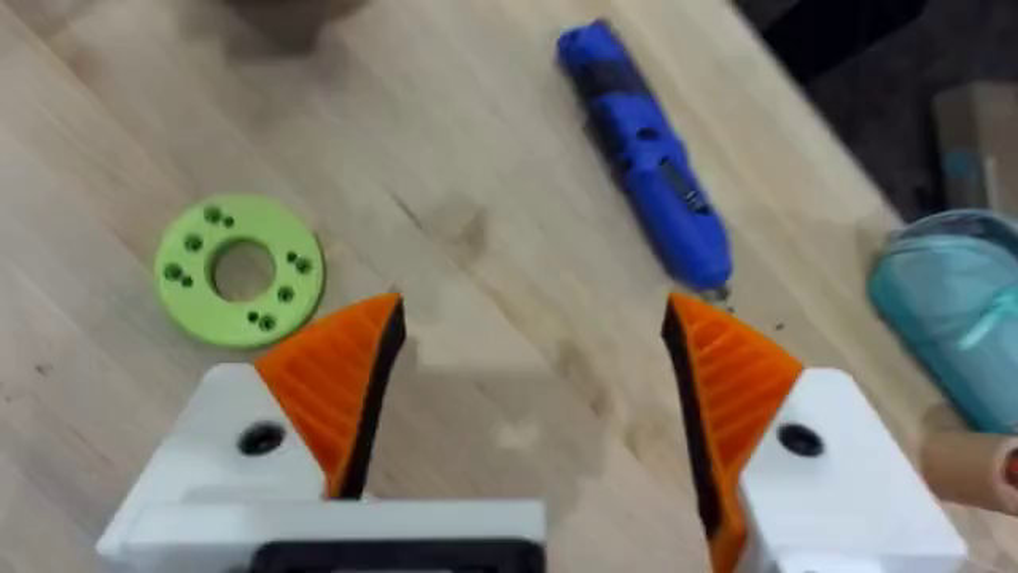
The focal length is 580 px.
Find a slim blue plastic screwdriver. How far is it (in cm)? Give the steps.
Position in the image: (646, 155)
Edges: (616, 178), (682, 144)
Size in pixels = sqrt((682 - 616)^2 + (178 - 144)^2) = 74 px
Real size: about 4.8 cm
Distance from the camera = focal length * real size / size in pixels = 580 * 4.8 / 74 = 37.6 cm
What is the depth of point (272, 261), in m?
0.347
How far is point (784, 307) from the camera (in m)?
0.445
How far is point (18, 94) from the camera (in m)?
0.321
